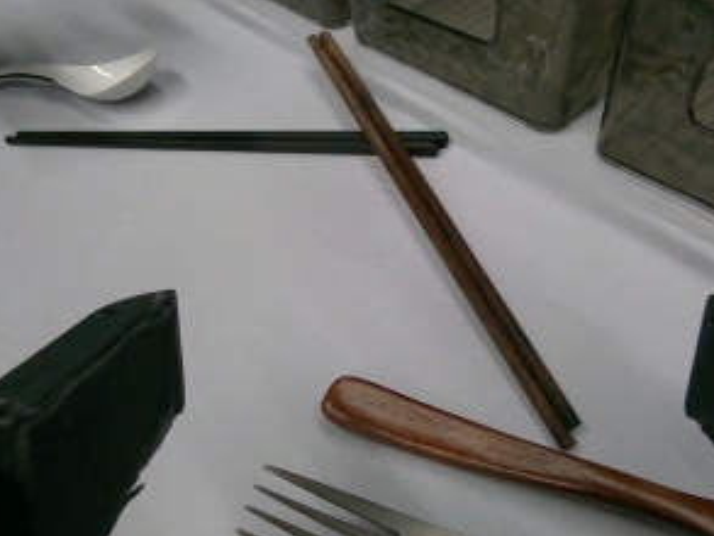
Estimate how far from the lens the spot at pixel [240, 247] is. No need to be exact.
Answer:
around 0.22 m
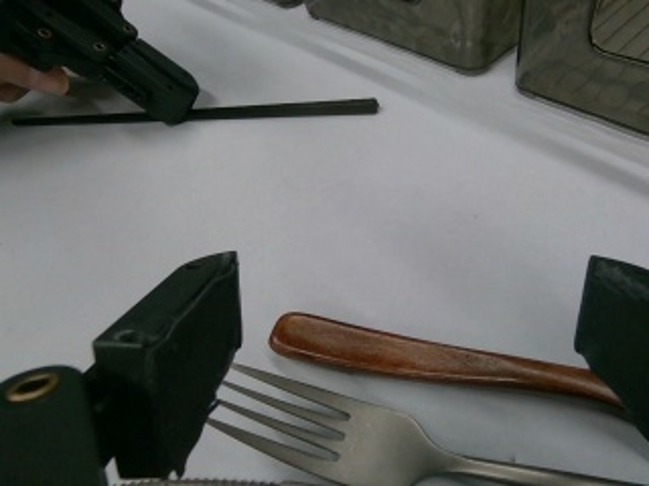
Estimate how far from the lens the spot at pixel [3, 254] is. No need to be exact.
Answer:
around 0.23 m
